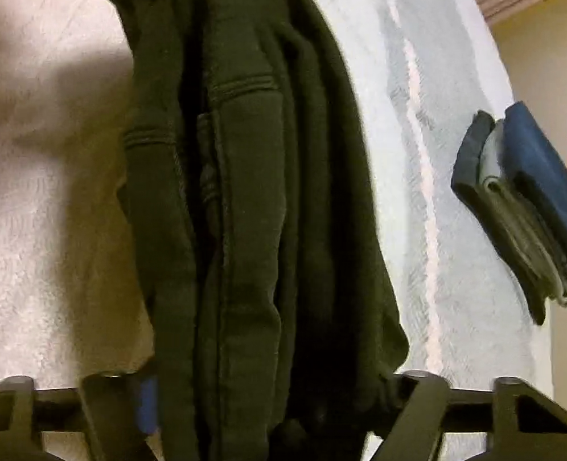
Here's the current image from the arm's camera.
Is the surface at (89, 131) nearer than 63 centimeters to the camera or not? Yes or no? Yes.
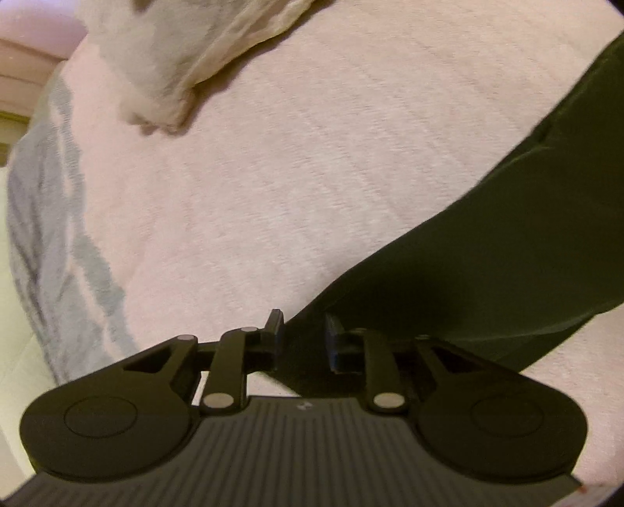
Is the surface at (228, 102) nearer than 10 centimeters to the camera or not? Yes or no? No.
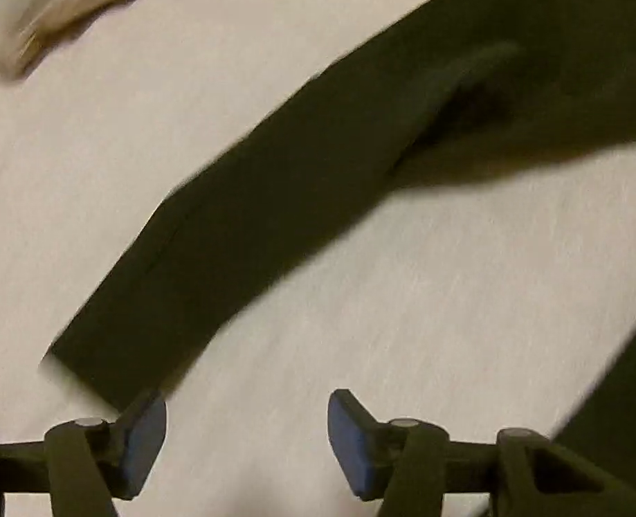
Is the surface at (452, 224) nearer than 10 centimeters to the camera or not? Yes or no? No.
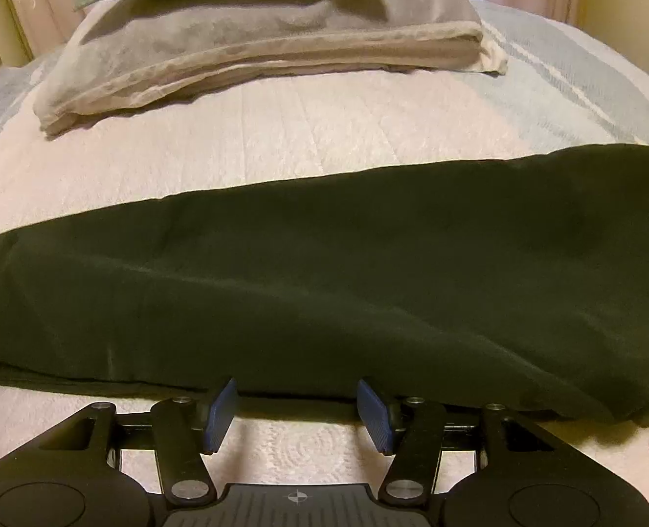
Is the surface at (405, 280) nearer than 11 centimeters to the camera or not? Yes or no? No.
